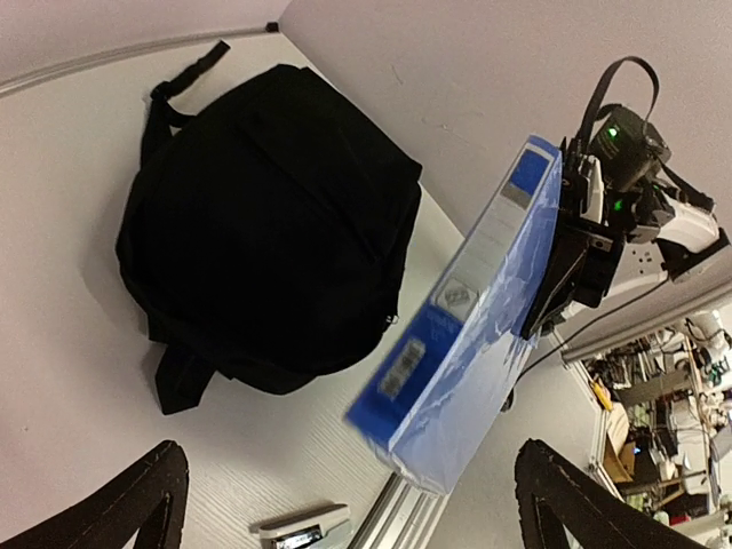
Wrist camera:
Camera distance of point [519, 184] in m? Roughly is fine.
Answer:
0.16 meters
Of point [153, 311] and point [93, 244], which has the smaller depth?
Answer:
Point [153, 311]
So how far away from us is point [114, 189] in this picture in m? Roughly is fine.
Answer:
0.39 meters
